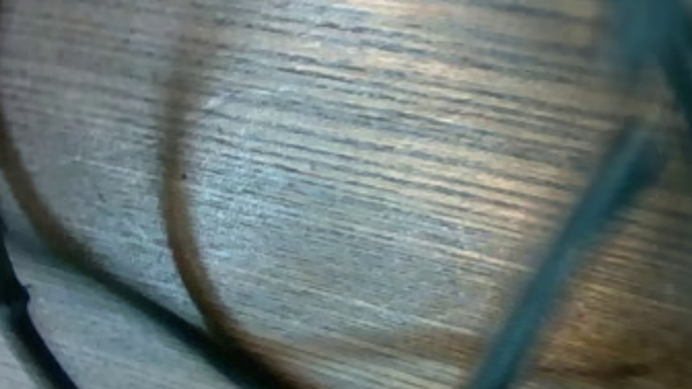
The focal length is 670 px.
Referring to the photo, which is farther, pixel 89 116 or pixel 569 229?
pixel 89 116

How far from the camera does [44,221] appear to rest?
140 millimetres

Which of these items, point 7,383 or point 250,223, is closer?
point 250,223

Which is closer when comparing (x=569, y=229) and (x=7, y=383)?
(x=569, y=229)

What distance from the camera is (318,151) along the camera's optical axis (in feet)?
0.332

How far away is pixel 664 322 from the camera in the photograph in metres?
0.086

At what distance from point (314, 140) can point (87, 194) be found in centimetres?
5.2

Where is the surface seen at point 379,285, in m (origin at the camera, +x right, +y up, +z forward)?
(0.006, -0.015, 0.107)

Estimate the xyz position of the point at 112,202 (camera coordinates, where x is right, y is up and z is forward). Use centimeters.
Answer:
(-4.1, -0.2, 12.8)

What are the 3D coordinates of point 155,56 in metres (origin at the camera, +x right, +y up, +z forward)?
(-0.028, 0.021, 0.107)

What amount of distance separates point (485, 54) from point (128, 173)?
69 mm

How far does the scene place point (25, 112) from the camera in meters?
0.127

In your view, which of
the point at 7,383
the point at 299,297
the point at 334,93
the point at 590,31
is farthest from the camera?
the point at 7,383

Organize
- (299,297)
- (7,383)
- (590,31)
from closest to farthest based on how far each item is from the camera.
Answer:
(590,31)
(299,297)
(7,383)

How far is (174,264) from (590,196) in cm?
7.8

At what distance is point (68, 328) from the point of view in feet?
0.506

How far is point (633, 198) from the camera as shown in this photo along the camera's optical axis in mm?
81

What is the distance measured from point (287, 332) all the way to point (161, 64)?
50 mm

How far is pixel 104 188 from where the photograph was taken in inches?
5.00

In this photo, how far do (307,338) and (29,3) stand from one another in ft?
0.229

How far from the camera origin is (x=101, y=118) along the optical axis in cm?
11.9

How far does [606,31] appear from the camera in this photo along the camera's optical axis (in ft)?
0.243
